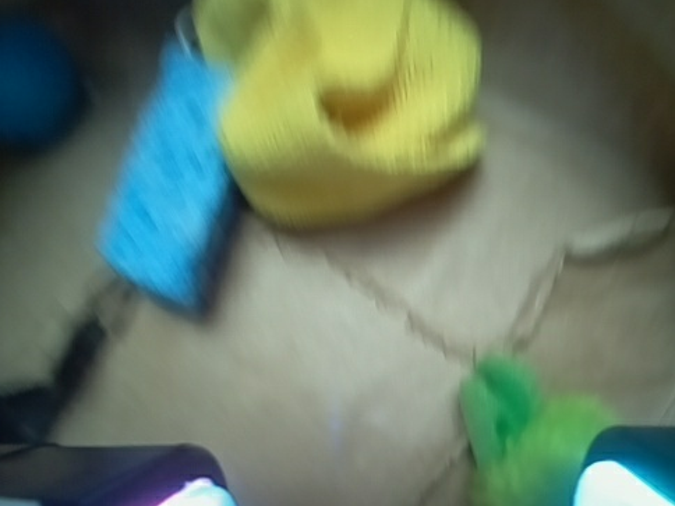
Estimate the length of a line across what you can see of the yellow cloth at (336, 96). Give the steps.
Physical size ~ 6.1 cm
Endpoints: (226, 100), (475, 93)
Size in the image = sqrt((475 - 226)**2 + (100 - 93)**2) = 249 px
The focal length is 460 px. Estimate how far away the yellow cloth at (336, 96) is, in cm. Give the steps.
Depth = focal length * physical size / size in the image = 460 * 6.1 / 249 = 11.3 cm
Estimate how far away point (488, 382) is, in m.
0.125
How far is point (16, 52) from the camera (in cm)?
12.5
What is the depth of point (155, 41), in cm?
15.3
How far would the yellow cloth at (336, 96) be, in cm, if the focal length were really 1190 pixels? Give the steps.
Depth = focal length * physical size / size in the image = 1190 * 6.1 / 249 = 29.2 cm
